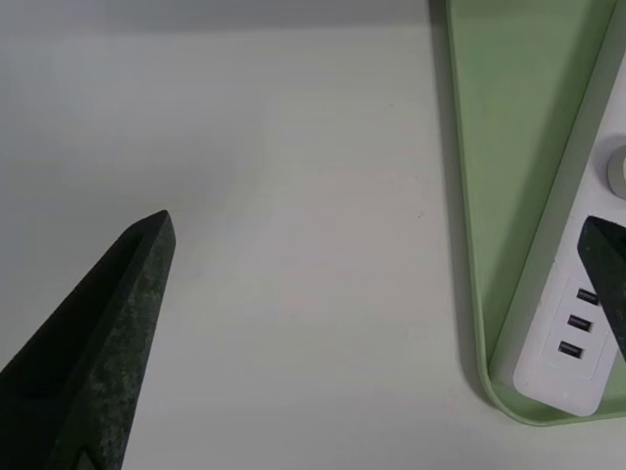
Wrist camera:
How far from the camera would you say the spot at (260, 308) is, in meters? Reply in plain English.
Maybe 0.29 m.
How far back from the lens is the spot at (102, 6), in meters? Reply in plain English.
Estimated at 0.30 m.
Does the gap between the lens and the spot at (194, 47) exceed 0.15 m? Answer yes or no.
Yes
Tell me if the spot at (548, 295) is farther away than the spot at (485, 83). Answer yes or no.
No
